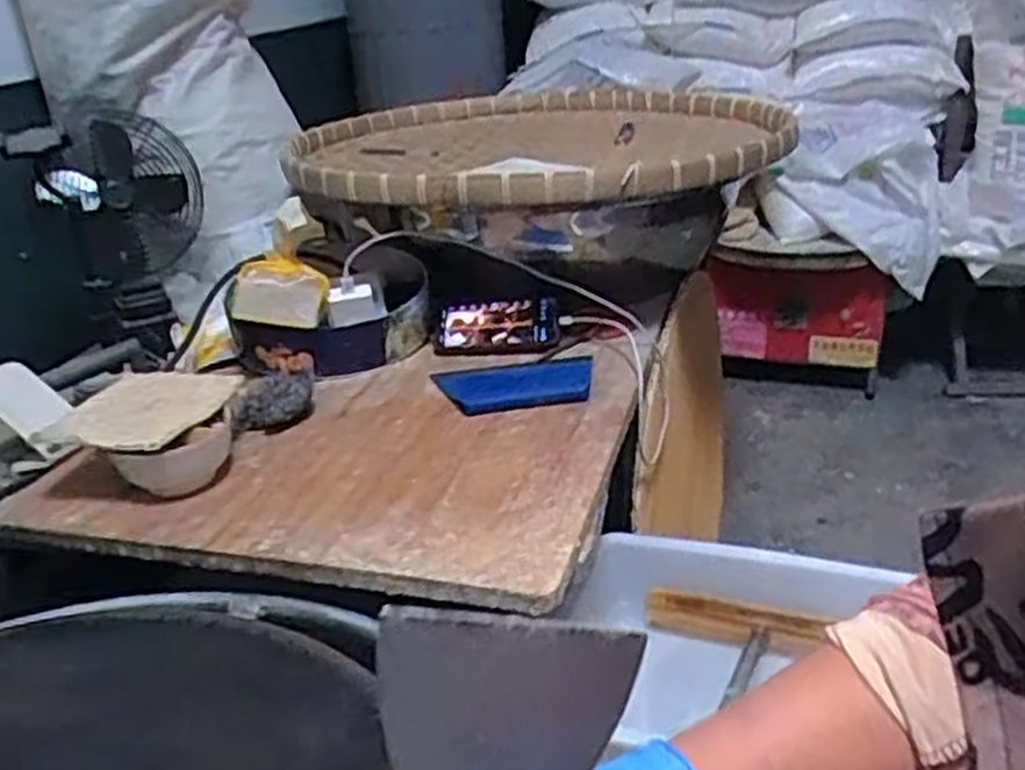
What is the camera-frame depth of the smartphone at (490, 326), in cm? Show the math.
Opposite edges: (434, 333), (560, 326)
True span parallel to the image plane: about 16.1 cm
Apparent span = sqrt((560 - 434)^2 + (333 - 326)^2) = 126 px
Focal length: about 890 px
Depth = focal length * true span / apparent span = 890 * 16.1 / 126 = 113.7 cm
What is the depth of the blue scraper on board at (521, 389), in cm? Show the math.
Opposite edges: (437, 388), (593, 369)
True span parallel to the image plane: about 18.0 cm
Apparent span = sqrt((593 - 437)^2 + (388 - 369)^2) = 157 px
Depth = focal length * true span / apparent span = 890 * 18.0 / 157 = 102.0 cm
